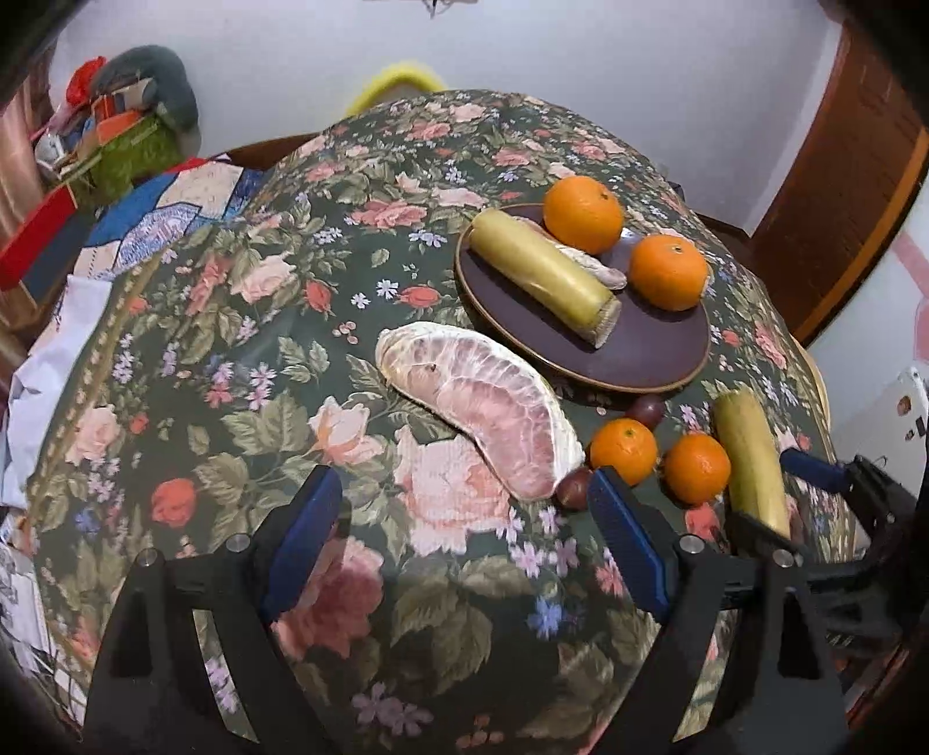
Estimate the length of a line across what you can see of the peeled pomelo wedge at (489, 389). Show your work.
True size ~ 4.6 cm
Edges: (456, 427), (519, 357)
Apparent size = sqrt((519 - 456)**2 + (427 - 357)**2) = 94 px
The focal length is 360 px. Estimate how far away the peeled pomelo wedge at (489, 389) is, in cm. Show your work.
Distance = focal length * true size / apparent size = 360 * 4.6 / 94 = 17.6 cm
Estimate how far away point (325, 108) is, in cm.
101.7
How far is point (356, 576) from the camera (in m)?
0.114
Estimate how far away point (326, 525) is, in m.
0.094
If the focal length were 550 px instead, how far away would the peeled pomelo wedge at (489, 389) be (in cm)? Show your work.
Distance = focal length * true size / apparent size = 550 * 4.6 / 94 = 26.9 cm
